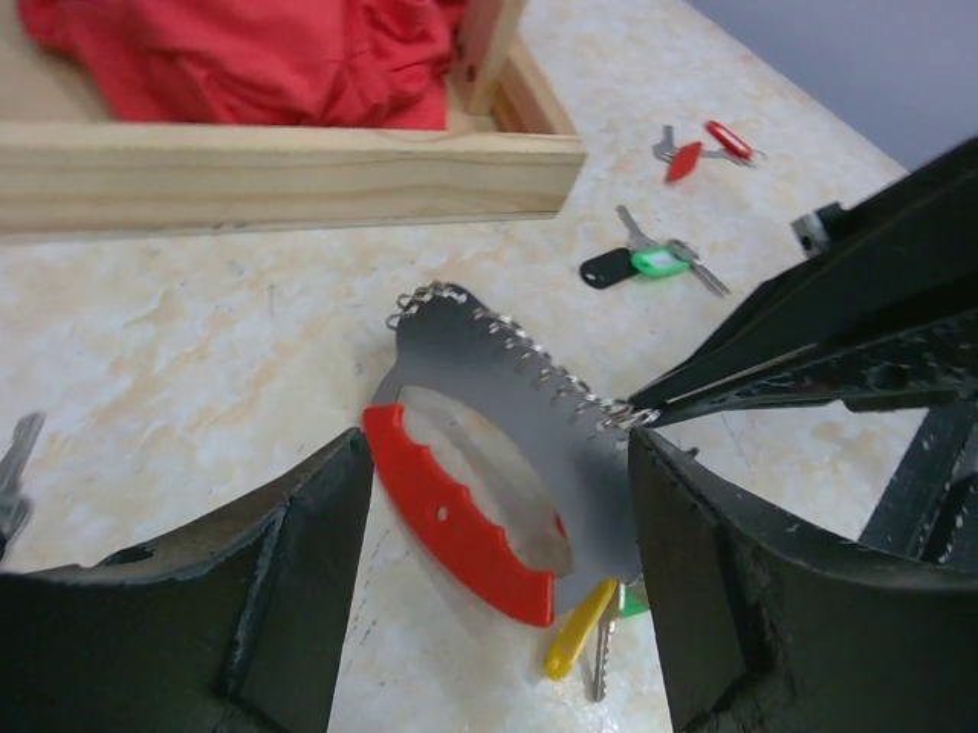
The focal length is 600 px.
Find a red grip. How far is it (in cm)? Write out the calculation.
Position in the image: (436, 504)
Edge pixels: (364, 421), (548, 626)
Span in pixels = √((548 - 364)² + (626 - 421)²) = 275 px
True span ≈ 11.3 cm
Depth = focal length × true span / span in pixels = 600 × 11.3 / 275 = 24.7 cm
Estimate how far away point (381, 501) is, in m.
0.251
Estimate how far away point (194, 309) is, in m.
0.273
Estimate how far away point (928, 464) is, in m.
0.388
